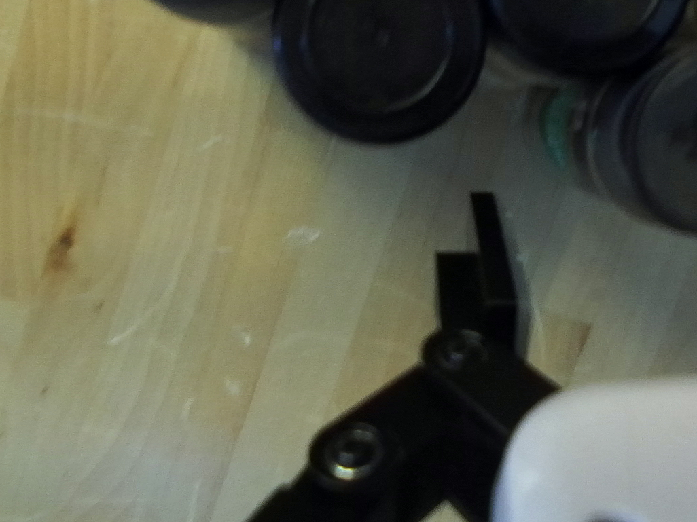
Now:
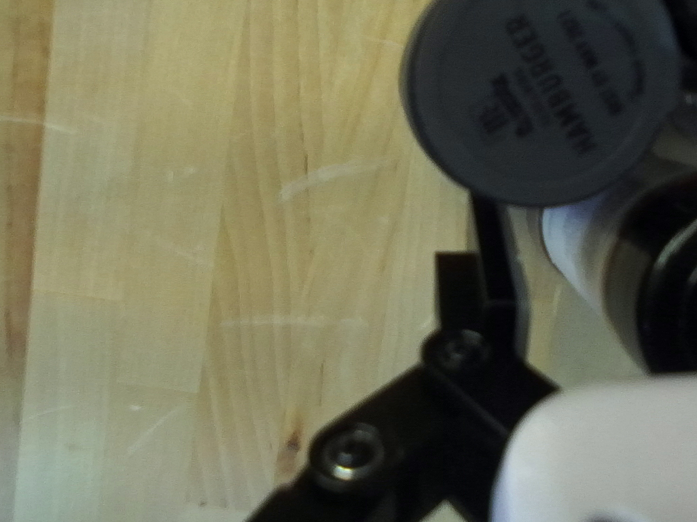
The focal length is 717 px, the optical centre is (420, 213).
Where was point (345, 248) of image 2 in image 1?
[142, 57]
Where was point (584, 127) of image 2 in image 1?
moved
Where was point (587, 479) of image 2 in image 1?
on the gripper
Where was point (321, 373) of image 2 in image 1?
[103, 175]
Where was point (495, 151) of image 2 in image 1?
moved
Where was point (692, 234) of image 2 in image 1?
moved
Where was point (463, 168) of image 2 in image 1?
moved
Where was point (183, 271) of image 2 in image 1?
out of view
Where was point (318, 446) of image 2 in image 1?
on the gripper
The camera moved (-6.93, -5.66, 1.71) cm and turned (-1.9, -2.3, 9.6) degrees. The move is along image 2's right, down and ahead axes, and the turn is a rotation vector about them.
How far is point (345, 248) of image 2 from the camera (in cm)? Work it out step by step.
Match in image 1: (142, 57)
Lens distortion: small
Corrected for the turn = (142, 57) rotated by (1.9, 2.3, -9.6) degrees = (149, 81)
Shift in x = 149 − 345 = -196 px
Pixels from centre = 149 − 420 = -271 px
Depth = (focal length × move right − pixels from centre × move ahead) ÷ shift = (717 × (-6.93) − (-271) × 1.71) ÷ (-196) = (-4968.81 − (-463.41)) ÷ (-196) = -4505.4 ÷ (-196) = 23.0 cm
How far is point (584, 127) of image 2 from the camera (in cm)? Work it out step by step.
Match in image 1: it moved, so can't triangulate
Depth by eye ≈ 11.6 cm
